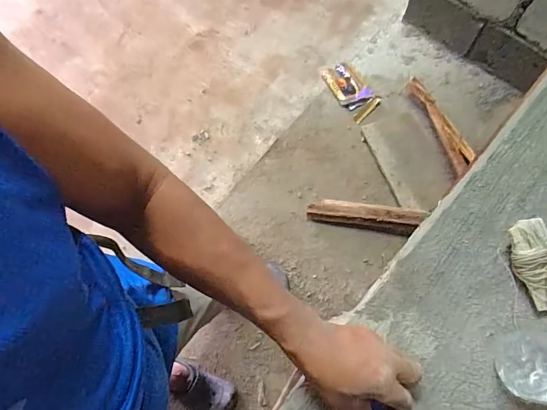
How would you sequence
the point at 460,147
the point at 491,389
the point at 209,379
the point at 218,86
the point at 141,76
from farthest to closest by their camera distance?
the point at 141,76, the point at 218,86, the point at 460,147, the point at 209,379, the point at 491,389

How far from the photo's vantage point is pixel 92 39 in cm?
178.1

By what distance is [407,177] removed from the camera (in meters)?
1.37

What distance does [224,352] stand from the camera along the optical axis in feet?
3.97

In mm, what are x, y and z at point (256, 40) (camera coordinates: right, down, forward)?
(-68, -679, 1593)

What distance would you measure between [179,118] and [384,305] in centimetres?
133.0

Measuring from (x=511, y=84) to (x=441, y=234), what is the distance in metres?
1.40

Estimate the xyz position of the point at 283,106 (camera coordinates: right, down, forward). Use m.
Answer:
(0.040, -0.396, 1.533)

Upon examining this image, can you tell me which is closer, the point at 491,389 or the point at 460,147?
the point at 491,389

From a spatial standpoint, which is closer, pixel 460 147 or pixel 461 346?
pixel 461 346

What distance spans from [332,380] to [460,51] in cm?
163.8

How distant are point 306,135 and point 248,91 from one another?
0.29 m

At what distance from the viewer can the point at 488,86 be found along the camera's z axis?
5.063 feet

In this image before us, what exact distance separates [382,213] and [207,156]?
721 millimetres

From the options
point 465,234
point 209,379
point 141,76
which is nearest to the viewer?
point 465,234

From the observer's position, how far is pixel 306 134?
1.48 metres

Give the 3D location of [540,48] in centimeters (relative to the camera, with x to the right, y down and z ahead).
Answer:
(98.0, -57.4, 137.4)

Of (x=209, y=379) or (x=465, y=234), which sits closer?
(x=465, y=234)

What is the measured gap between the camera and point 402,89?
1.49 m

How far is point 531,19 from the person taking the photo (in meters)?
1.32

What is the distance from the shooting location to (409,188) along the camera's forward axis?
1.35 metres

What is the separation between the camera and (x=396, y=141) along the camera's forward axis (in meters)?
1.37

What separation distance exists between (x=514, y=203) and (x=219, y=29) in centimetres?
144.2
